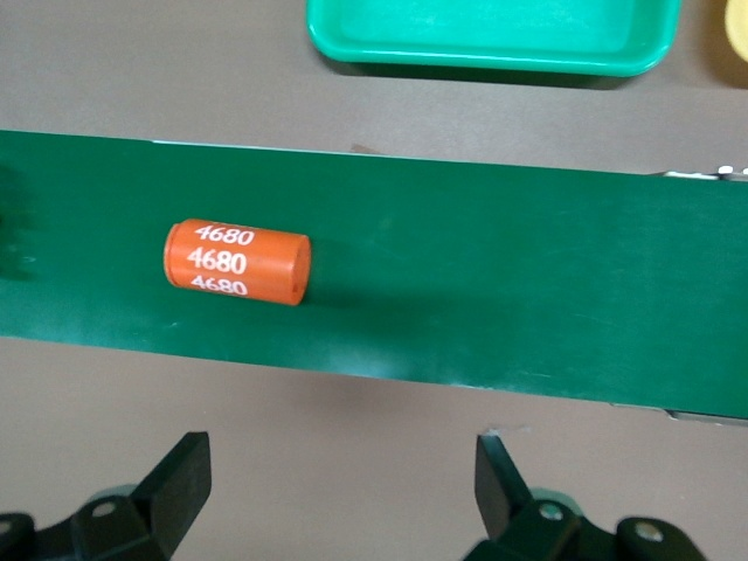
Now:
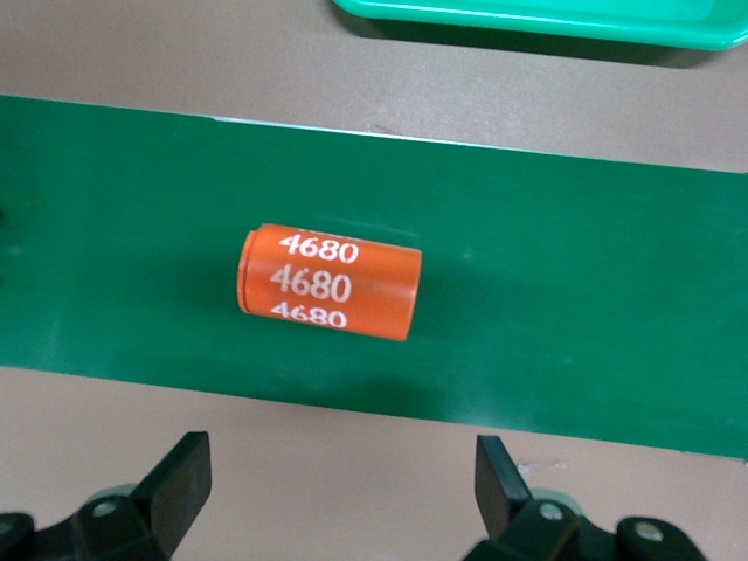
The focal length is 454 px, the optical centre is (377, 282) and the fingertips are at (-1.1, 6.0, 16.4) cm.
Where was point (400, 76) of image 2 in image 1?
[376, 105]
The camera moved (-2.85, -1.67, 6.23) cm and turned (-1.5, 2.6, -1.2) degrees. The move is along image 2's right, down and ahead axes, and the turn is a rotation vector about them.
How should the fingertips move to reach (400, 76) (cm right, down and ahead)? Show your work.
In image 1: (376, 105)
Lens distortion: small
Corrected for the turn = (376, 105) rotated by (1.5, -2.6, 1.2) degrees = (359, 91)
Shift in x = 359 - 400 = -41 px
Pixels from centre = 359 - 377 = -18 px
Depth = (focal length * move right - pixels from centre * move ahead) / shift = (454 * (-2.85) - (-18) * 6.23) / (-41) = (-1293.9 - (-112.14)) / (-41) = -1181.76 / (-41) = 28.8 cm
Right of the camera = (x - centre x) * depth / focal length = (400 - 377) * 28.8 / 454 = 1.5 cm
Down from the camera = (y - centre y) * depth / focal length = (76 - 282) * 28.8 / 454 = -13.1 cm
Offset = (right, down, depth) - fingertips = (1.5, -13.1, 28.8) - (-1.1, 6.0, 16.4) = (2.6, -19.1, 12.4) cm
If I closed now, would that point be between the fingertips? no
